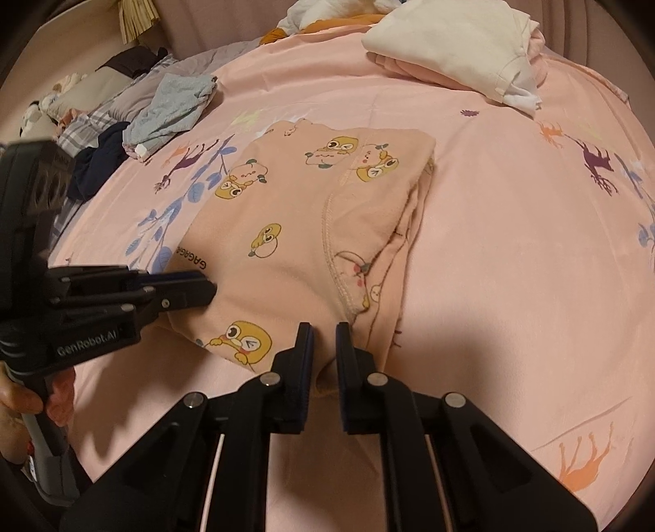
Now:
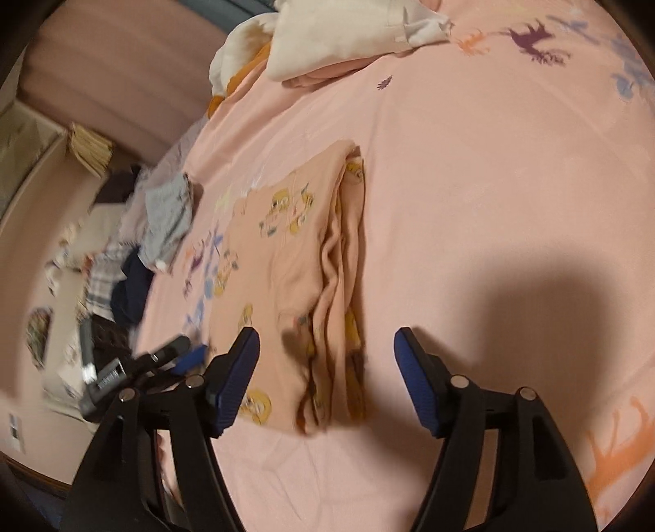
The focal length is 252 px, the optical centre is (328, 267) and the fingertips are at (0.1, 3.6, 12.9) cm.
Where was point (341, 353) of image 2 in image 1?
[392, 317]
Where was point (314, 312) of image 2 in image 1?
[374, 264]
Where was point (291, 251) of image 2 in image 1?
[359, 193]
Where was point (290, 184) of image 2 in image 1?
[363, 136]
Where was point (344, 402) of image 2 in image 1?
[381, 367]
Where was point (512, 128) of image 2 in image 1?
[562, 214]
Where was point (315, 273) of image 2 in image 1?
[389, 226]
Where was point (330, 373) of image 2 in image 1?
[371, 334]
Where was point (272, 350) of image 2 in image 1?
[303, 285]
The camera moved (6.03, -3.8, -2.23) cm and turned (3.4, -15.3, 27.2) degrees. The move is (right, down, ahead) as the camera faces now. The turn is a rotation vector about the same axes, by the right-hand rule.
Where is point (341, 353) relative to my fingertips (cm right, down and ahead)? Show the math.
In image 1: (392, 317)
Lens distortion: small
Corrected for the turn = (392, 317) rotated by (-3.4, 15.3, -27.2) degrees = (492, 283)
Shift in x = 492 - 341 = 151 px
Pixels from centre = 492 - 328 = 164 px
Depth = (focal length * move right - pixels from centre * move ahead) / shift = (252 * 6.03 - 164 * (-2.23)) / 151 = (1519.56 - (-365.72)) / 151 = 1885.28 / 151 = 12.5 cm
Right of the camera: about 0.7 cm
Down from the camera: about 4.5 cm
Offset = (right, down, depth) - fingertips = (0.7, 4.5, 12.5) - (0.1, 3.6, 12.9) = (0.6, 0.9, -0.4) cm
Would the fingertips close on that exact spot? yes
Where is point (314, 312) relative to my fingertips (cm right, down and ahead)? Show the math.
In image 1: (374, 264)
Lens distortion: small
Corrected for the turn = (374, 264) rotated by (-3.4, 15.3, -27.2) degrees = (442, 240)
Shift in x = 442 - 314 = 128 px
Pixels from centre = 442 - 328 = 114 px
Depth = (focal length * move right - pixels from centre * move ahead) / shift = (252 * 6.03 - 114 * (-2.23)) / 128 = (1519.56 - (-254.22)) / 128 = 1773.78 / 128 = 13.9 cm
Right of the camera = (x - centre x) * depth / focal length = (314 - 328) * 13.9 / 252 = -0.8 cm
Down from the camera = (y - centre y) * depth / focal length = (312 - 267) * 13.9 / 252 = 2.5 cm
Offset = (right, down, depth) - fingertips = (-0.8, 2.5, 13.9) - (0.1, 3.6, 12.9) = (-0.9, -1.1, 1.0) cm
Would the fingertips close on that exact spot? maybe
